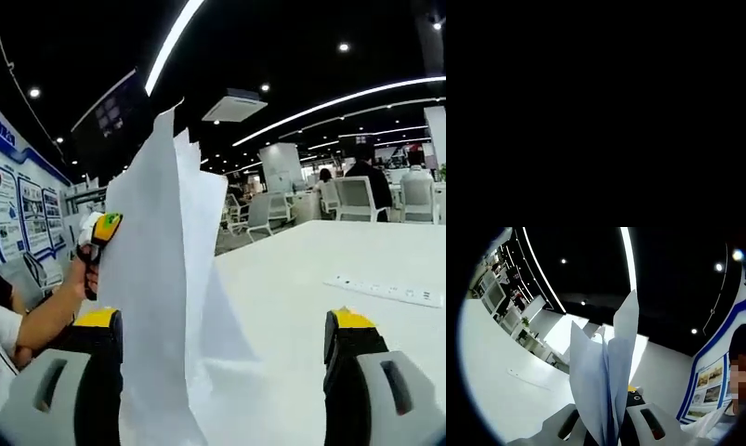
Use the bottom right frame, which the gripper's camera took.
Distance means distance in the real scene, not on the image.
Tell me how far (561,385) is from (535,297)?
19.370ft

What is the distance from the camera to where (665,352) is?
242.1 centimetres

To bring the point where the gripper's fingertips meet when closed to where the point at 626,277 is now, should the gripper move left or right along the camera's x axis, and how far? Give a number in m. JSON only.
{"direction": "right", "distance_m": 0.407}

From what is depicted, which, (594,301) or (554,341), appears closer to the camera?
(594,301)

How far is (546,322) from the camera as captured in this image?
4.653 metres

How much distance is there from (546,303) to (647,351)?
616.4 cm

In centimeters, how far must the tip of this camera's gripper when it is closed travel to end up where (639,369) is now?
252.8

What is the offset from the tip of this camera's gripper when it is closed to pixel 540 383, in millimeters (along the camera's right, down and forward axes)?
(-379, 214, 269)

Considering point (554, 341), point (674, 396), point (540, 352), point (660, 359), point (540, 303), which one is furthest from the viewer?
point (540, 303)

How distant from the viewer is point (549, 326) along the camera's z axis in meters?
4.341

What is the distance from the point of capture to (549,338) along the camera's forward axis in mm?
3819

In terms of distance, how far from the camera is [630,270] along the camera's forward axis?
1.341m

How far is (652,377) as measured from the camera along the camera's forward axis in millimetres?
2156

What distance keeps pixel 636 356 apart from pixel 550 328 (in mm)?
4205

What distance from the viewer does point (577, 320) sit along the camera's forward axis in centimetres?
403.6

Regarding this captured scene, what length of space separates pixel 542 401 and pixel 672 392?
2.660 metres

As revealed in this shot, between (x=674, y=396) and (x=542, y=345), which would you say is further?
(x=542, y=345)

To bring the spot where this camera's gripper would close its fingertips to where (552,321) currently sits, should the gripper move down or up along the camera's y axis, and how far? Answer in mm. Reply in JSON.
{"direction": "up", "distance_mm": 895}

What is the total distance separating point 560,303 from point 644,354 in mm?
4057

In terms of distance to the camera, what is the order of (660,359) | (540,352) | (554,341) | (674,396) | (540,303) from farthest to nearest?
(540,303) → (554,341) → (540,352) → (660,359) → (674,396)

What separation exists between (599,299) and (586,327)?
1227mm

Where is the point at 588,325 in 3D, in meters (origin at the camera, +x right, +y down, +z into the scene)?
(-0.772, -0.425, 3.672)

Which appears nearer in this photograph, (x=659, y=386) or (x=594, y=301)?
(x=659, y=386)

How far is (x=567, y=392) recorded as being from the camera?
22.48 inches

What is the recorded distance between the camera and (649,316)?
95.80 inches

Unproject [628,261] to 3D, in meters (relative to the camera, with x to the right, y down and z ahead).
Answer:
(0.319, -1.245, 1.210)

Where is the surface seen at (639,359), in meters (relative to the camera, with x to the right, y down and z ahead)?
(0.868, 0.634, 2.533)
